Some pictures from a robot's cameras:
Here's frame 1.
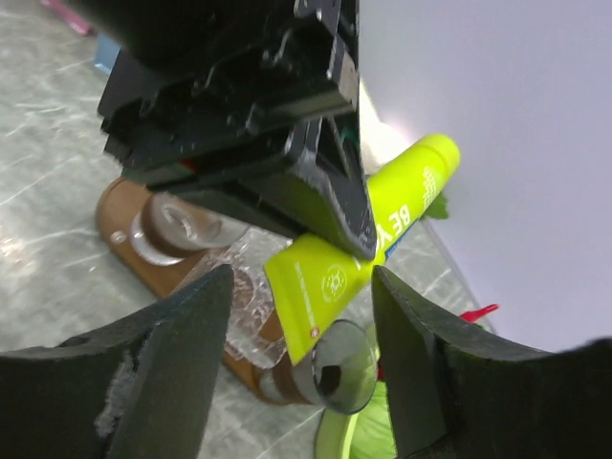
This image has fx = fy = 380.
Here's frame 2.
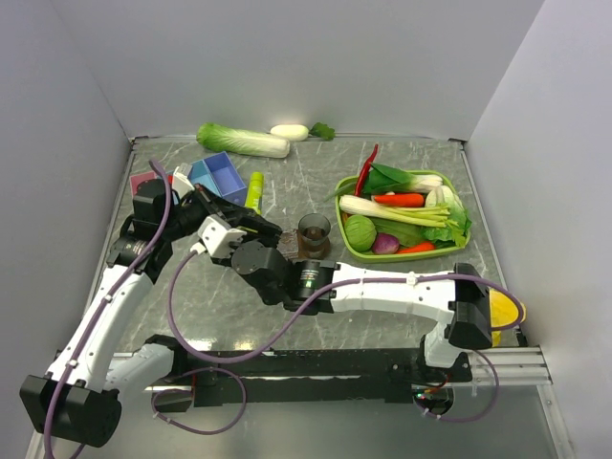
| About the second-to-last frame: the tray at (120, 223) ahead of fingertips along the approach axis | 149 millimeters |
